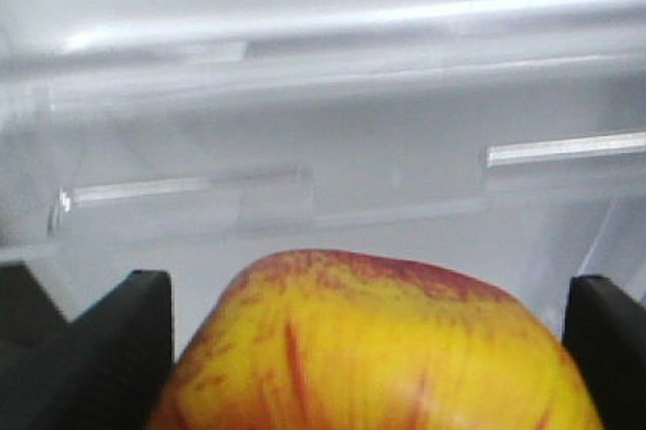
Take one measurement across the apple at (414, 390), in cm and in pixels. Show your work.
Actual size ≈ 4.7 cm
Opposite edges: (164, 390), (585, 390)
Size in the image = 585 − 164 = 421 px
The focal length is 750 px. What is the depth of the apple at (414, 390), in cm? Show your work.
Distance from the camera = focal length × actual size / size in the image = 750 × 4.7 / 421 = 8.4 cm
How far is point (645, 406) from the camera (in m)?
0.09
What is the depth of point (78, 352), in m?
0.09
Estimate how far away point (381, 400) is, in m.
0.08
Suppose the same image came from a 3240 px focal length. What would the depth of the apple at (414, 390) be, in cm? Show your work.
Distance from the camera = focal length × actual size / size in the image = 3240 × 4.7 / 421 = 36.2 cm
